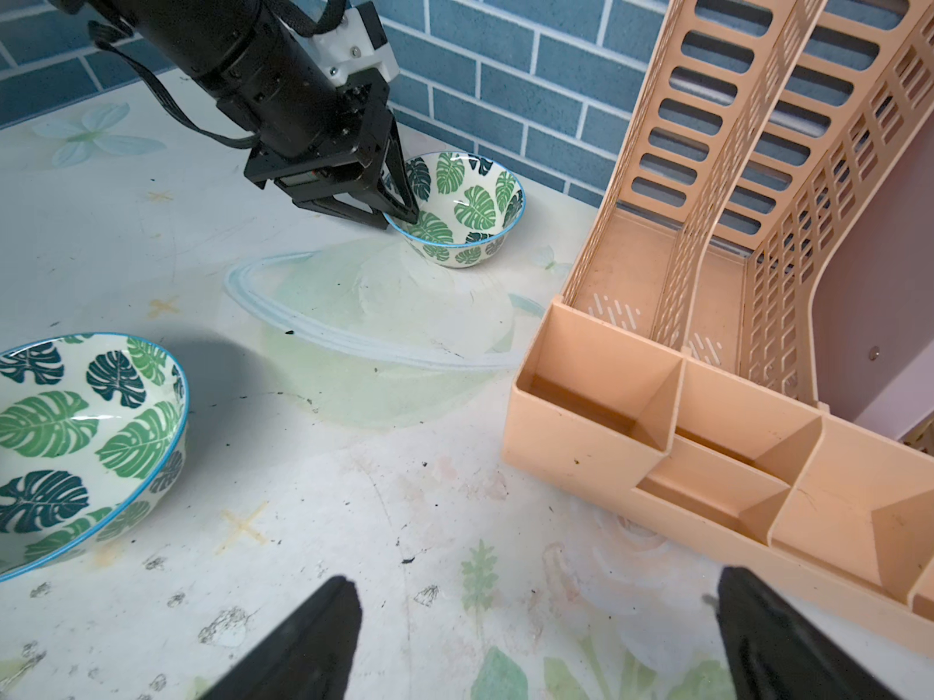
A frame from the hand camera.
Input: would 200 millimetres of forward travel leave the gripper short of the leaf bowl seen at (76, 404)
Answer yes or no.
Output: No.
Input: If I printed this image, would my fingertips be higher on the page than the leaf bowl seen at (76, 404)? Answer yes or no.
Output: No.
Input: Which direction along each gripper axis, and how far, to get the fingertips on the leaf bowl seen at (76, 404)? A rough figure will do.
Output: 26 centimetres to the left, 3 centimetres down and 13 centimetres forward.
